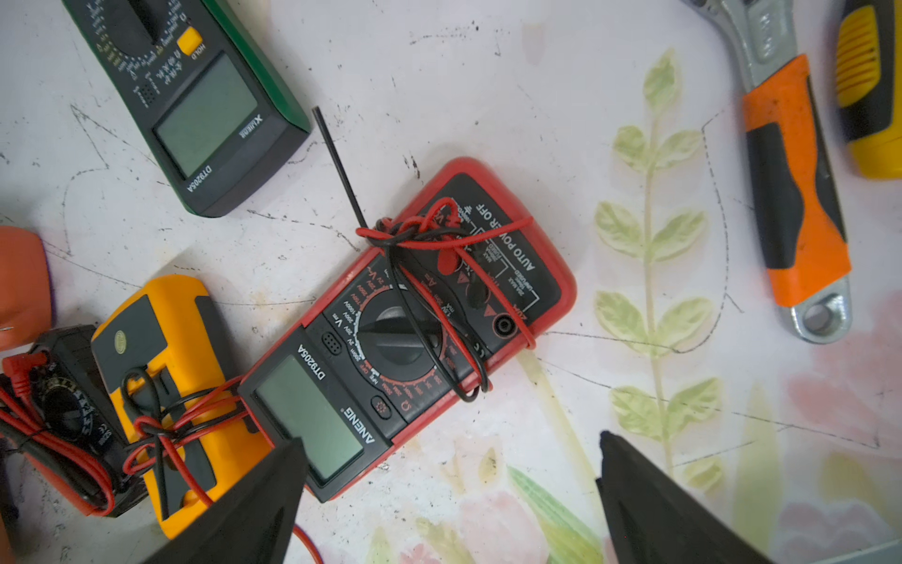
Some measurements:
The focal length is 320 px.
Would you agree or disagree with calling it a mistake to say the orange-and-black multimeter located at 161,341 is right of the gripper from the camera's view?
Agree

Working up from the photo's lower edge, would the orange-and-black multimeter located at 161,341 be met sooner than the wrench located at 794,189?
Yes

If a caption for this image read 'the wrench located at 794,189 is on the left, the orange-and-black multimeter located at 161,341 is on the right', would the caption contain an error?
Yes

